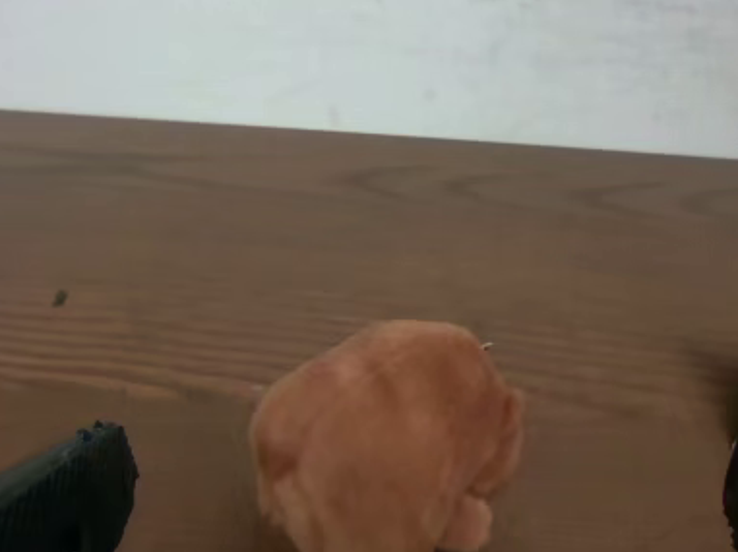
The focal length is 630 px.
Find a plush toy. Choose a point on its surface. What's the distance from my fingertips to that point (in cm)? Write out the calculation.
Where the fingertips would meet: at (413, 457), depth ≈ 9.5 cm
Plush toy: at (384, 430), depth ≈ 21.4 cm
Ahead = object depth − fingertip depth = 21.4 − 9.5 = 11.9 cm
Right of the fingertips ≈ -1.1 cm
Down from the fingertips ≈ 3.3 cm
Straight-line distance = √(ahead² + right² + down²) = √(11.9² + (-1.1)² + 3.3²) = 12.4 cm
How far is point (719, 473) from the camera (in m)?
0.300
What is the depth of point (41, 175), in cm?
49.7
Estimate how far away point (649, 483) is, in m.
0.292
